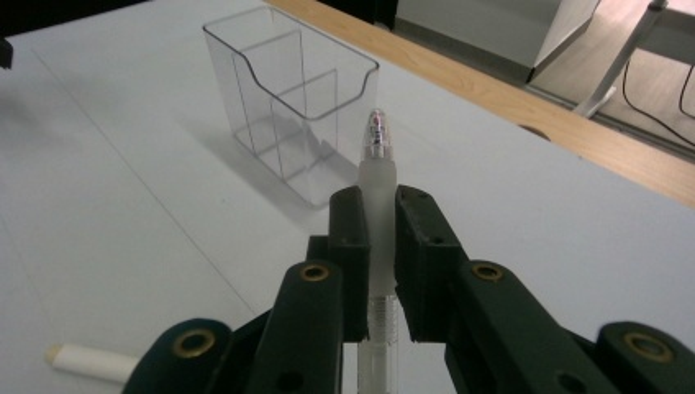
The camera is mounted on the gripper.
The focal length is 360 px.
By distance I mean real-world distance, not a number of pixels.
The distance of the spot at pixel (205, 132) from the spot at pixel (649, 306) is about 37 centimetres.
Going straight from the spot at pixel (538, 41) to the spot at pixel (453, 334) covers 173 centimetres.
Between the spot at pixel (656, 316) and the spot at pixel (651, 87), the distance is 186 centimetres.
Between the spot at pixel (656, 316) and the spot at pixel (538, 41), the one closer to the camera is the spot at pixel (656, 316).
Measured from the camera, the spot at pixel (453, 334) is 7 centimetres away.
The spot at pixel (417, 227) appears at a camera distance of 8 centimetres.
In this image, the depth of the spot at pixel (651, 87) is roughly 157 centimetres.
